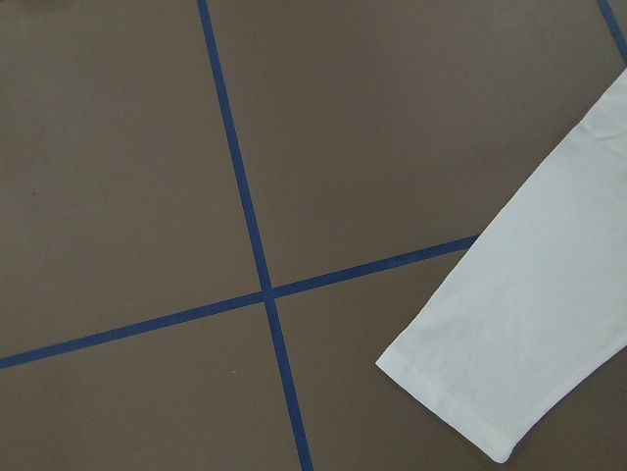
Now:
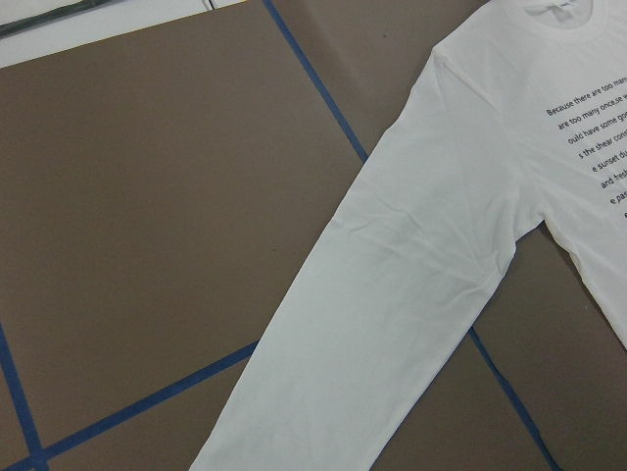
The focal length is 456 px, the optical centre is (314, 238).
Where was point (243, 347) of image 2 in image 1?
[462, 239]
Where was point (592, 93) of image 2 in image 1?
out of view
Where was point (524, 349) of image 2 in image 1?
out of view
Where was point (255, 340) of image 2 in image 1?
[474, 235]
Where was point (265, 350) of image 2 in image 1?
[485, 246]
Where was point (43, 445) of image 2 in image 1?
[272, 286]
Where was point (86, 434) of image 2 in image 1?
[309, 284]
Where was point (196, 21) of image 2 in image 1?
out of view
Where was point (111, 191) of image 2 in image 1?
[349, 65]
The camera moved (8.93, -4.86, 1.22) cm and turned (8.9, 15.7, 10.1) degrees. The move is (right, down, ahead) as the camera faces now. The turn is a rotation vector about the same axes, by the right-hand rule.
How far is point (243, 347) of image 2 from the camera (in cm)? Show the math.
Match in image 1: (462, 239)
Lens distortion: small
Corrected for the turn = (462, 239) rotated by (-8.9, -15.7, -10.1) degrees = (337, 294)
Parallax in x = 337 - 243 = 94 px
Pixels from centre = 337 - 314 = 23 px
Depth = (focal length × move right - pixels from centre × move ahead) / parallax = (456 × 8.93 - 23 × 1.22) / 94 = (4072.08 - 28.06) / 94 = 4044.02 / 94 = 43.0 cm
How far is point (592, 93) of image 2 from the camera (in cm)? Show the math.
Match in image 1: out of view, so can't triangulate
Depth by eye ≈ 61.0 cm
